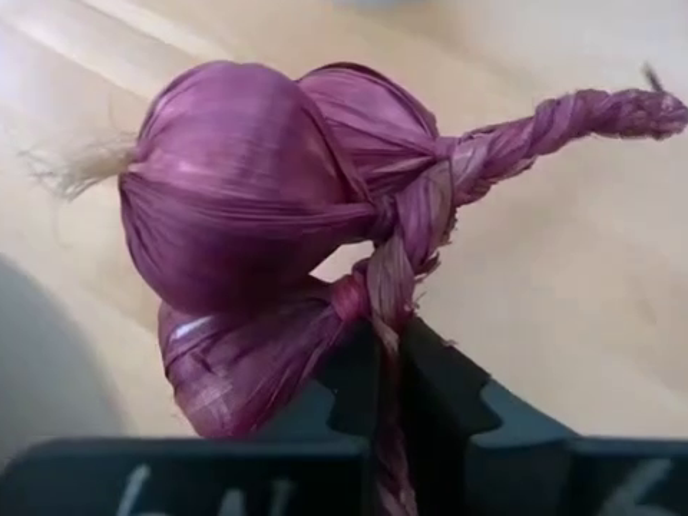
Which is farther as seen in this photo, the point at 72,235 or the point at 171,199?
the point at 72,235

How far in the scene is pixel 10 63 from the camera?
0.27m

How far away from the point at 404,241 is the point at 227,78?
5.2 centimetres

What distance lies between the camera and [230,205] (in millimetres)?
89

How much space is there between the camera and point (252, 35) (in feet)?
0.83

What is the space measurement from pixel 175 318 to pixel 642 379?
0.609ft

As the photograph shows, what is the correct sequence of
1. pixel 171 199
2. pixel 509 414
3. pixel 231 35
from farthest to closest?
pixel 231 35, pixel 171 199, pixel 509 414

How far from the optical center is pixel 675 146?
206 mm

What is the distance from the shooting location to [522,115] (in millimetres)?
220

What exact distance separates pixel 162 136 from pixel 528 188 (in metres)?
0.17

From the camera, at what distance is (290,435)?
0.181 ft

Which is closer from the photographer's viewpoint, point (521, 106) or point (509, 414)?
point (509, 414)

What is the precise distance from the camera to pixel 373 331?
0.300 feet

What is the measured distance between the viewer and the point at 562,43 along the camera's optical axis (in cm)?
22.4

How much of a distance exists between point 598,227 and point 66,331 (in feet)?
0.85

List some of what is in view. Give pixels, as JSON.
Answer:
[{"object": "purple string", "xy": [277, 215]}]

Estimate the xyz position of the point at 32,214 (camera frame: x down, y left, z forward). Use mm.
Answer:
(-24, 168, 247)

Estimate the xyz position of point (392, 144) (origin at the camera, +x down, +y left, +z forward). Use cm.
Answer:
(-2.6, -1.1, 10.5)
